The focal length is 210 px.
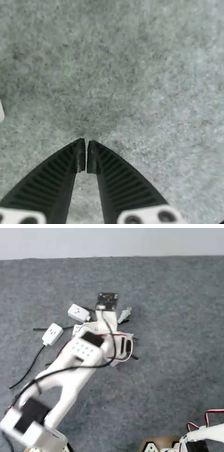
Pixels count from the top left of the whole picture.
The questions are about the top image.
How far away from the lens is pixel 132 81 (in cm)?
15.3

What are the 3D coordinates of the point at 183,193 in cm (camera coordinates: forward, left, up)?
(18.5, -6.0, -6.8)

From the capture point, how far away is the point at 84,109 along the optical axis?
5.98 inches

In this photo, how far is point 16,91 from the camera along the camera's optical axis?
14.1 cm

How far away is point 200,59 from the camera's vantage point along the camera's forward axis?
6.17 inches

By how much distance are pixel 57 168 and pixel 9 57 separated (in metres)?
0.082

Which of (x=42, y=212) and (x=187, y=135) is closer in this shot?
(x=42, y=212)

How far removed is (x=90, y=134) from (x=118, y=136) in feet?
0.071

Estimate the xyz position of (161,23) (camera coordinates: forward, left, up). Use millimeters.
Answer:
(146, -34, 60)

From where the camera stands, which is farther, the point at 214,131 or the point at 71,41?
the point at 214,131

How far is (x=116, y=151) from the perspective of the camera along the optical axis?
0.542 feet

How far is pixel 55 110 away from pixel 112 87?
0.044 m

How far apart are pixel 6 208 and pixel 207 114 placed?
150 mm

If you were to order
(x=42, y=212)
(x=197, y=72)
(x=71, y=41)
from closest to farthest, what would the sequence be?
(x=42, y=212)
(x=71, y=41)
(x=197, y=72)

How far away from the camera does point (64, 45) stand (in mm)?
139

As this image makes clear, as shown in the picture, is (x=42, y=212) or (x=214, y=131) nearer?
(x=42, y=212)

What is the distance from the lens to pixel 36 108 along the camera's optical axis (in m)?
0.146

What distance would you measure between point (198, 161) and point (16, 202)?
147 millimetres

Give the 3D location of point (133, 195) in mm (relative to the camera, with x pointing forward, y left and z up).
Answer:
(89, -9, -34)

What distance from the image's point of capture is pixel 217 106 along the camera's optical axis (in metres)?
0.169

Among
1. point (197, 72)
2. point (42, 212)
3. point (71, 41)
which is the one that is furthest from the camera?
point (197, 72)

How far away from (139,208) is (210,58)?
4.80 inches

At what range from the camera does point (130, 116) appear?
160 millimetres
